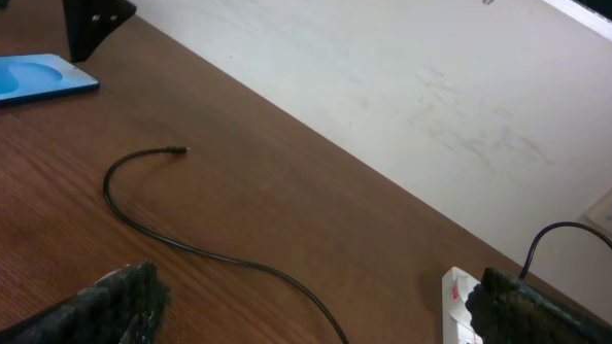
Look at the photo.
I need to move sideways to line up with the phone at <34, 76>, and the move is 31.5 cm to the left.
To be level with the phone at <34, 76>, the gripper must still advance 29.0 cm.
